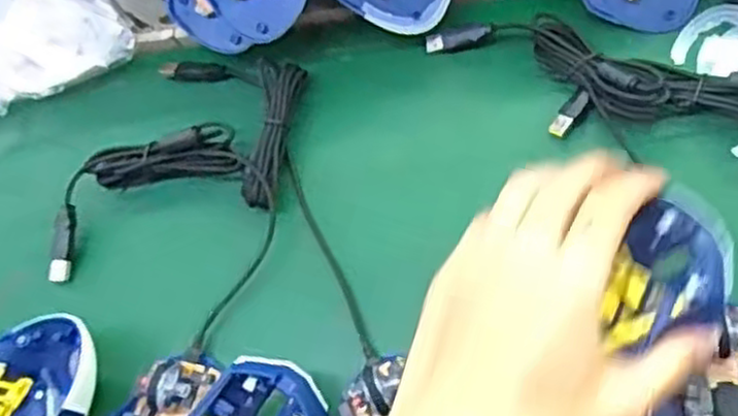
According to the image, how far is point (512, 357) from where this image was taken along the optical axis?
0.274 metres

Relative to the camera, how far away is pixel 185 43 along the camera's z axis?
0.567m

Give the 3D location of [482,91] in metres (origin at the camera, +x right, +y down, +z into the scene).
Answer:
(0.076, -0.076, 0.480)

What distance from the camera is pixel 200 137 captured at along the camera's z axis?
49.0cm

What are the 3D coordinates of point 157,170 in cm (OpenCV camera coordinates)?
(-12.8, -2.5, 50.5)

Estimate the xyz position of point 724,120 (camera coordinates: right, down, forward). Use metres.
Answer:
(0.210, -0.051, 0.414)

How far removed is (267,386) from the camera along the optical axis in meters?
0.407

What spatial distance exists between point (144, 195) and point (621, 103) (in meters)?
0.307

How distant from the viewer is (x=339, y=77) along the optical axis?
502 millimetres

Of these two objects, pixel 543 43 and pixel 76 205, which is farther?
pixel 76 205

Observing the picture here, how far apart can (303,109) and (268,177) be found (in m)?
0.056

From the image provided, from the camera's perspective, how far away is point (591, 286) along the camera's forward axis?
0.278 m

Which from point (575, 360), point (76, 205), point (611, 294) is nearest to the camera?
point (575, 360)

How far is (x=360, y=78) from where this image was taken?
0.501m

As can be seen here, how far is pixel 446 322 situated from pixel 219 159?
9.75 inches

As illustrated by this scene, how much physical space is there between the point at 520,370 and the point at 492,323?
0.066ft

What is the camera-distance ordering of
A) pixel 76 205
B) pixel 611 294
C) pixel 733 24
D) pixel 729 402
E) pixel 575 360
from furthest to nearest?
pixel 76 205 > pixel 733 24 > pixel 729 402 > pixel 611 294 > pixel 575 360

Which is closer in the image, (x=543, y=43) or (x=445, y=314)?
(x=445, y=314)

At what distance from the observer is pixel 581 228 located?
11.29 inches

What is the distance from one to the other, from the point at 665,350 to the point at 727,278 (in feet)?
0.142

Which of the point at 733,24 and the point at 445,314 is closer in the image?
the point at 445,314

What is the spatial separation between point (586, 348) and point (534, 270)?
0.034m

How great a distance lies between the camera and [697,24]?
17.37 inches
